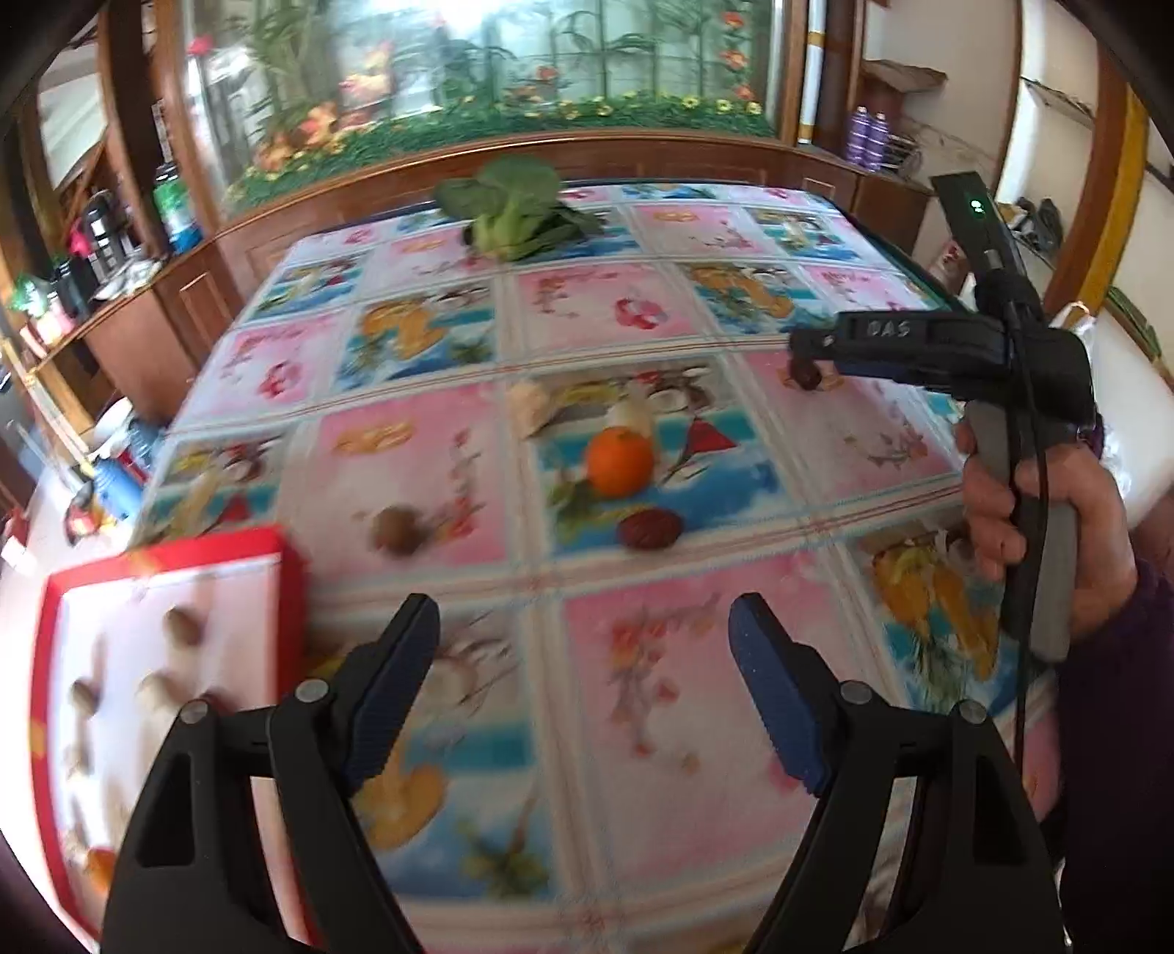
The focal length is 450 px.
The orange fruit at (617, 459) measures 3.2 centimeters across.
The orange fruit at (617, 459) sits 20.1 centimeters from the camera.
